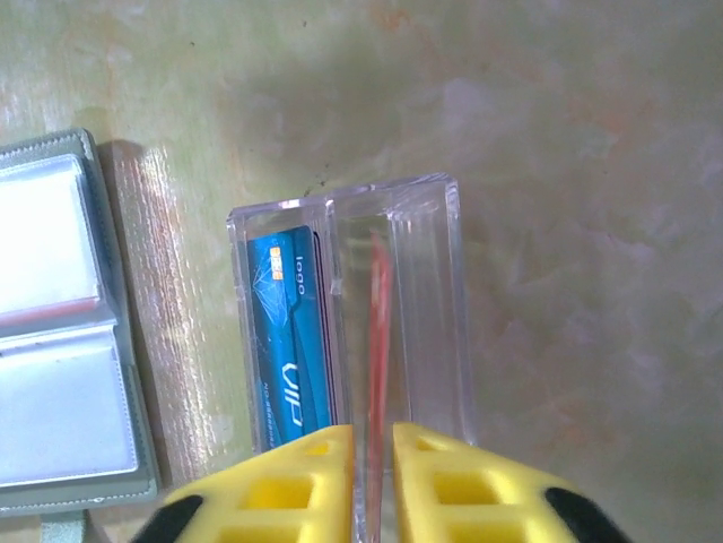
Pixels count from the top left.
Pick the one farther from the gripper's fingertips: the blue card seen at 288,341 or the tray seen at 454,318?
tray
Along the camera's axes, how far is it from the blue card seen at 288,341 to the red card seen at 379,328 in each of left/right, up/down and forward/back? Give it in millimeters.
right 30, up 1 and forward 24
